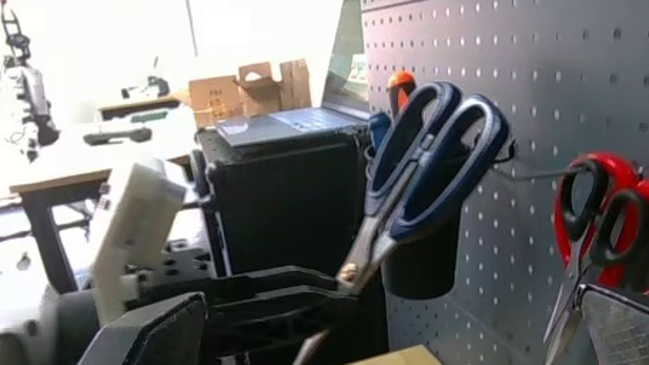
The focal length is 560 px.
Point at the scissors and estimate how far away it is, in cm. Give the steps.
Position in the image: (415, 194)
Opposite edges: (345, 288), (474, 96)
Size in pixels = sqrt((474 - 345)^2 + (288 - 96)^2) = 231 px
True size: about 10.6 cm
Depth = focal length * true size / size in pixels = 560 * 10.6 / 231 = 25.7 cm
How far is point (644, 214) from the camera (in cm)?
28.6
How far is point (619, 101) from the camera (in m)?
0.302
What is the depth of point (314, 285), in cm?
27.5
